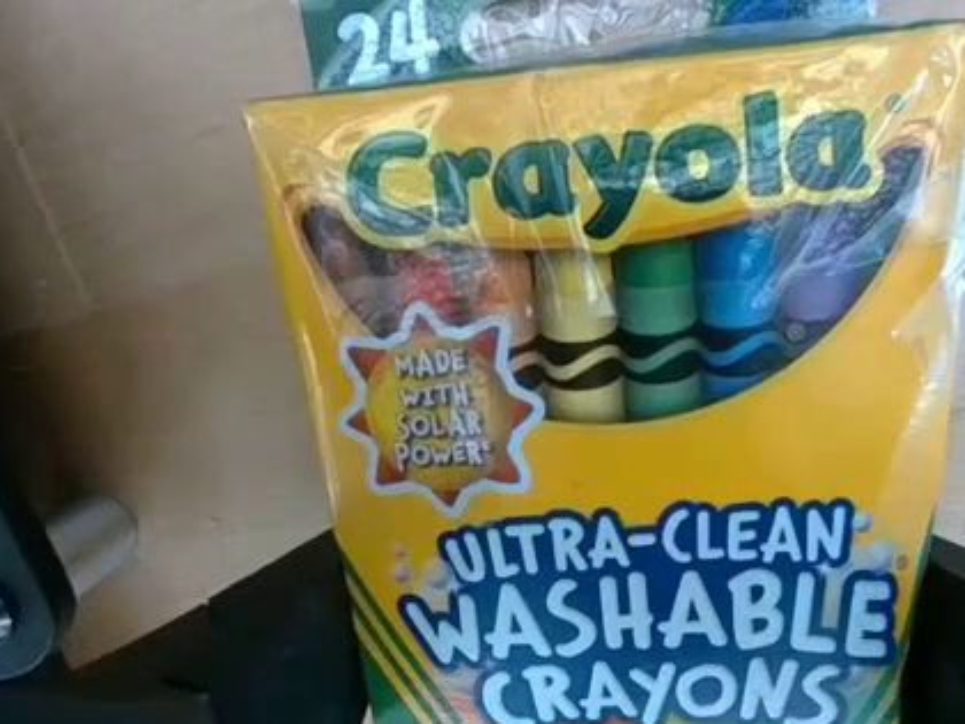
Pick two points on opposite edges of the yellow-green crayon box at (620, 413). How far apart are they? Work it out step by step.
Real span ≈ 6.5 cm
Edges: (315, 413), (950, 413)
Apparent span = 950 - 315 = 635 px
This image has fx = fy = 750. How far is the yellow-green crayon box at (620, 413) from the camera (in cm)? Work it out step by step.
Depth = focal length · real span / apparent span = 750 · 6.5 / 635 = 7.7 cm
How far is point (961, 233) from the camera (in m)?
0.072
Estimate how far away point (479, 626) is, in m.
0.081
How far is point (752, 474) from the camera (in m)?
0.076
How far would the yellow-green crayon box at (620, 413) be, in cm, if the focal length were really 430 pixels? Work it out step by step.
Depth = focal length · real span / apparent span = 430 · 6.5 / 635 = 4.4 cm
